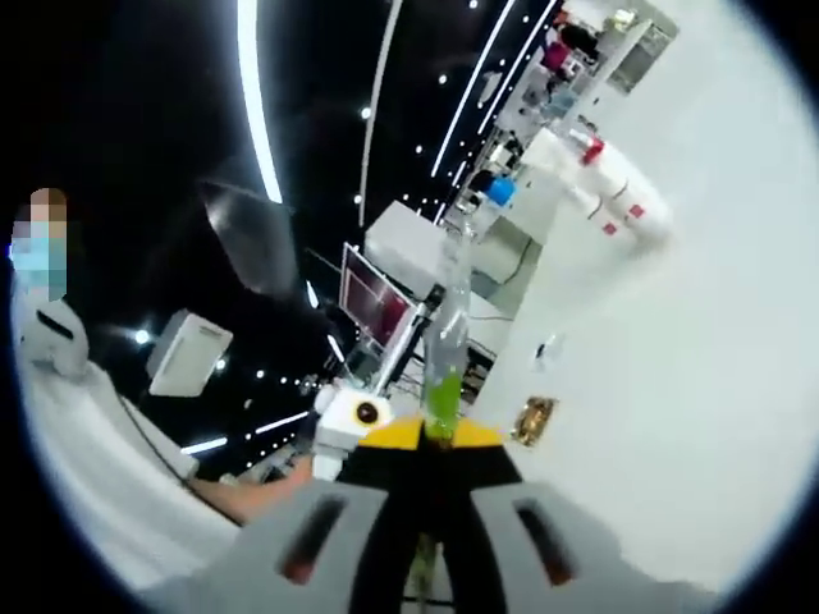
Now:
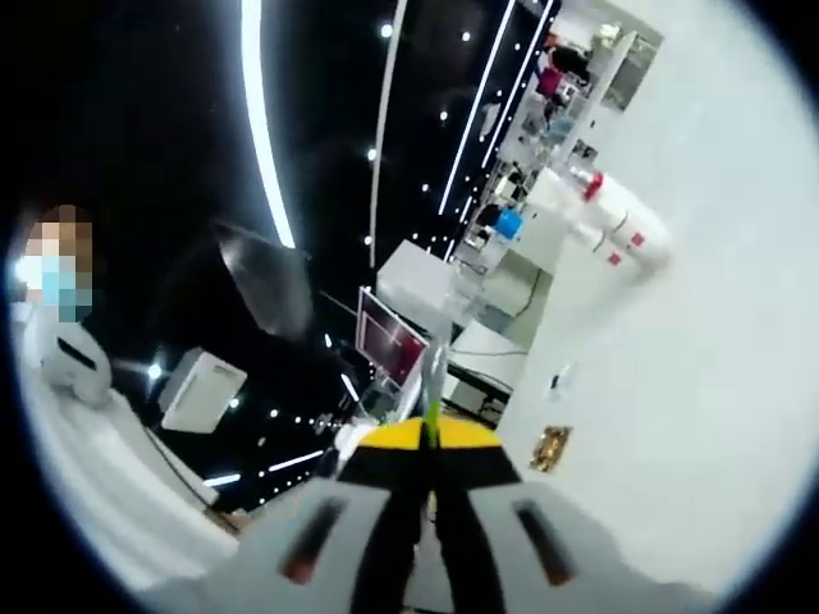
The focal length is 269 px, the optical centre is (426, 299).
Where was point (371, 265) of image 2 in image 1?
[360, 224]
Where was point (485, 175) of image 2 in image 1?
[481, 142]
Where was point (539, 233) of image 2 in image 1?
[532, 202]
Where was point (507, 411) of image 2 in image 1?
[490, 378]
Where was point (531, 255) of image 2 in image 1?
[522, 223]
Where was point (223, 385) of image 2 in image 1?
[209, 346]
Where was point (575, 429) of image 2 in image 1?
[560, 402]
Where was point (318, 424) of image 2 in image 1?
[303, 384]
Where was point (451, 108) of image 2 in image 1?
[451, 70]
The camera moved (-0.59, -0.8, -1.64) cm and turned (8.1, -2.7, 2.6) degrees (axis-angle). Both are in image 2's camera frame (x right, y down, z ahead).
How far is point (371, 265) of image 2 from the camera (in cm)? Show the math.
In image 1: (360, 224)
Lens distortion: small
With the camera's turn undone = (360, 224) rotated by (-8.1, 2.7, -2.6) degrees = (373, 267)
Parallax in x = 373 - 371 = 2 px, too small to triangulate
Estimated depth ≈ 478.7 cm
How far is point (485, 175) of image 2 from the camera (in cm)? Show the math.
In image 1: (481, 142)
Lens distortion: too large to triangulate
Estimated depth ≈ 554.5 cm
